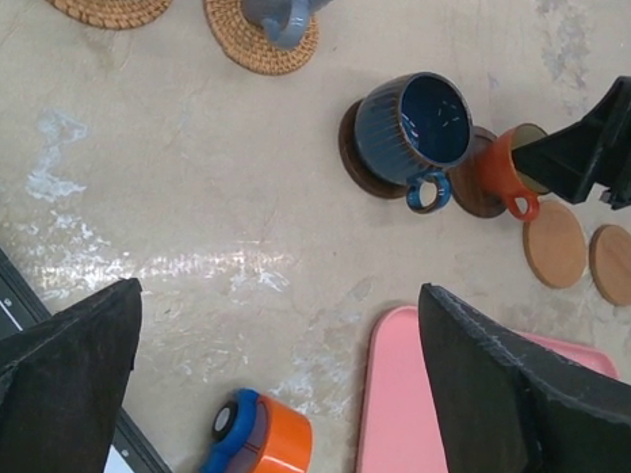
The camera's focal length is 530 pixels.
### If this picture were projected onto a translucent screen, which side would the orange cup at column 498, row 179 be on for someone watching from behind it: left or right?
left

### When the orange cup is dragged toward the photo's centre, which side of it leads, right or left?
left

